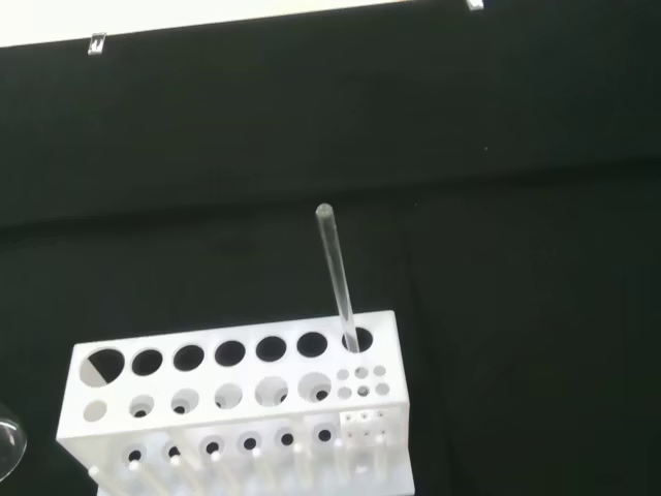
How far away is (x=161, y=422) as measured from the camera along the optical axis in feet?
1.335

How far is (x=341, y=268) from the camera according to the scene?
1.110 ft

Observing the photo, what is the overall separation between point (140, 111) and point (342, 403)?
48.2 cm

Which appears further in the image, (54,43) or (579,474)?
(54,43)

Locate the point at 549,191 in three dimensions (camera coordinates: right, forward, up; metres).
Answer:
(0.212, 0.622, 0.056)

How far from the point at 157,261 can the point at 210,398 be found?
220 millimetres

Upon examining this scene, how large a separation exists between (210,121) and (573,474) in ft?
1.679

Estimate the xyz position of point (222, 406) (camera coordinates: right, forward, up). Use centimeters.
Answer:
(-7.4, 42.5, -10.6)

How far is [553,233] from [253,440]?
1.075 ft

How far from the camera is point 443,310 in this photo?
54.5 centimetres

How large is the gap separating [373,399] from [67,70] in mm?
620

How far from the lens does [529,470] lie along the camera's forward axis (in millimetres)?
457

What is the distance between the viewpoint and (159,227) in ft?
2.049

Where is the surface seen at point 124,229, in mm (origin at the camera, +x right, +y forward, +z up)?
(-206, 626, 18)

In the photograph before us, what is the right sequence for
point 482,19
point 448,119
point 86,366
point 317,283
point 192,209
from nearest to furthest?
1. point 86,366
2. point 317,283
3. point 192,209
4. point 448,119
5. point 482,19

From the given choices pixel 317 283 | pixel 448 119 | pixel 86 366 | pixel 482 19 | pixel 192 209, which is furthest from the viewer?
pixel 482 19

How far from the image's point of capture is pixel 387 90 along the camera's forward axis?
0.735 meters

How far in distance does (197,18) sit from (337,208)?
39.9cm

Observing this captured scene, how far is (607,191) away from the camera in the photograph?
61.6 cm

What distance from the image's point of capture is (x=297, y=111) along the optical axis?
2.368 feet

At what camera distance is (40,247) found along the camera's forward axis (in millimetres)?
618

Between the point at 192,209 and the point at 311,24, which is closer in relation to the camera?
the point at 192,209

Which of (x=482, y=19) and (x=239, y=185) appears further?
(x=482, y=19)
